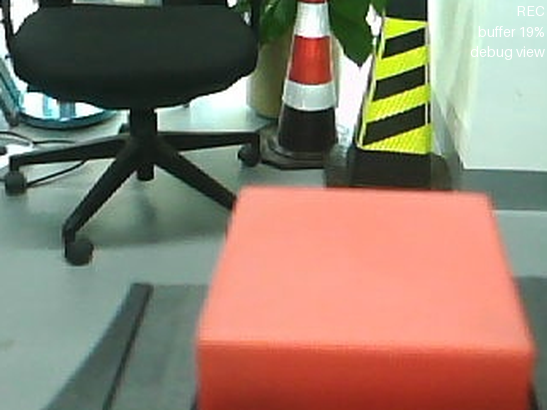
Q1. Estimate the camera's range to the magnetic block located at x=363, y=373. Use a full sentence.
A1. The magnetic block located at x=363, y=373 has a depth from the camera of 0.08 meters.

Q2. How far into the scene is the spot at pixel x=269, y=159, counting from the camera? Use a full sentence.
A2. From the look of it, the spot at pixel x=269, y=159 is 2.30 meters from the camera.

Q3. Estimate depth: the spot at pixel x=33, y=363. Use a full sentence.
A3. Along the camera's viewing axis, the spot at pixel x=33, y=363 is 1.61 meters out.

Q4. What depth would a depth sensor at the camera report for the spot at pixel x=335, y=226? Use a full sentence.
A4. The image puts the spot at pixel x=335, y=226 at a depth of 0.09 meters.

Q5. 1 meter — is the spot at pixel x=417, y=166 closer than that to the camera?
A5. no

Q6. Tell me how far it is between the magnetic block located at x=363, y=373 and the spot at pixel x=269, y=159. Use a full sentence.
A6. The direct distance between the magnetic block located at x=363, y=373 and the spot at pixel x=269, y=159 works out to 2.23 meters.

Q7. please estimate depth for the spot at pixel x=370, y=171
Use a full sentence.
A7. Seen from the camera, the spot at pixel x=370, y=171 lies at a depth of 2.12 meters.

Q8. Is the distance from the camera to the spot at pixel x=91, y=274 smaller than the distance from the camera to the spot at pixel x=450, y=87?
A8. yes

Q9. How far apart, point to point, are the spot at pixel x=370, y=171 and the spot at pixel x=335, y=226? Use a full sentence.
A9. The estimated distance from the spot at pixel x=335, y=226 to the spot at pixel x=370, y=171 is 2.04 meters.

